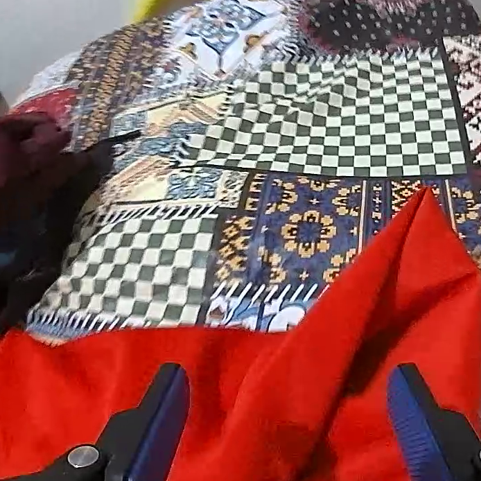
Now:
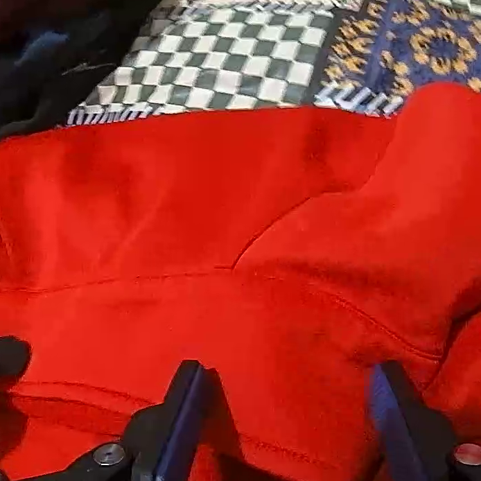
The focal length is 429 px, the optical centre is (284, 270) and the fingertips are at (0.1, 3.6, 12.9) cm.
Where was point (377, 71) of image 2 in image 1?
[256, 266]
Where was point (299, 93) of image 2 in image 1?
[198, 296]
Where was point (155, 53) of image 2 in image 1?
[85, 264]
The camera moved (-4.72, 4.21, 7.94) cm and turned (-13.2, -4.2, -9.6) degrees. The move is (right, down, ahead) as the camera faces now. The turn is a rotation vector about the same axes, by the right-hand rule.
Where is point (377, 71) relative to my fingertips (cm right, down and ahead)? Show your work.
In image 1: (256, 266)
Lens distortion: too large to triangulate
Depth ≈ 23.6 cm
Right of the camera ≈ 5.6 cm
Down from the camera ≈ -12.1 cm
Offset = (right, down, depth) - fingertips = (5.6, -12.1, 23.6) - (0.1, 3.6, 12.9) = (5.5, -15.7, 10.7) cm
Between the fingers? no
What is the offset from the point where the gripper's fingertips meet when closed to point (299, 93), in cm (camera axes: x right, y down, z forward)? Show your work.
In image 1: (198, 296)
Lens distortion: too large to triangulate
Depth ≈ 24.2 cm
Right of the camera ≈ 0.9 cm
Down from the camera ≈ -10.6 cm
Offset = (right, down, depth) - fingertips = (0.9, -10.6, 24.2) - (0.1, 3.6, 12.9) = (0.8, -14.2, 11.3) cm
Between the fingers? no
